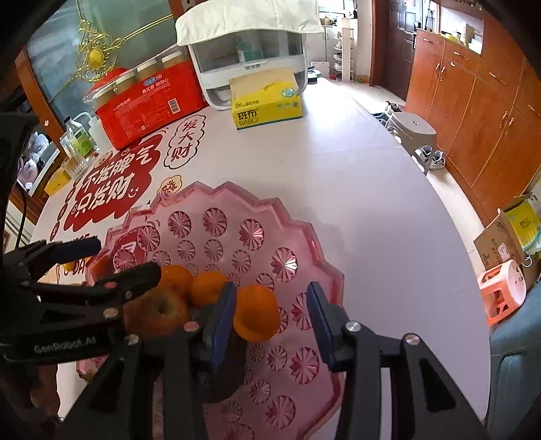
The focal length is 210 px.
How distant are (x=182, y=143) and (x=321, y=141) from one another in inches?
10.96

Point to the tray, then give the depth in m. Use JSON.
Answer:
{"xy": [216, 193], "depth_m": 0.191}

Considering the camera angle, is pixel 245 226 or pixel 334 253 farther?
pixel 334 253

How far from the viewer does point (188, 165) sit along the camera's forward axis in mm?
330

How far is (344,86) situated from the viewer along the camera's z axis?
2.079 metres

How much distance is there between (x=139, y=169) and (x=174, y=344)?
41.8 centimetres

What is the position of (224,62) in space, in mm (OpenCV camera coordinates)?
(-98, -361, 320)

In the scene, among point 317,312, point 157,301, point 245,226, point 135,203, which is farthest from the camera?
point 135,203

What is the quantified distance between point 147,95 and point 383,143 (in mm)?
537

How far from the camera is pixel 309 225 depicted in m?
0.151

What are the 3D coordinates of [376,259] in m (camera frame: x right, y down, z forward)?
(0.116, 0.028, 0.204)

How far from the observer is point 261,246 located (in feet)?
0.603

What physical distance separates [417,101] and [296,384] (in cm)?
210.6

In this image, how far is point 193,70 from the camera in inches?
14.87

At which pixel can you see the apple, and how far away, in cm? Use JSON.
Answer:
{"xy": [156, 315], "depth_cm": 12.6}

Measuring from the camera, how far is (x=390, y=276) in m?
0.192

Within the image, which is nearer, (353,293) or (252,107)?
(353,293)

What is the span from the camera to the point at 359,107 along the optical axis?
14.75 inches

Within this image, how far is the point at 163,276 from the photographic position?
0.178 meters
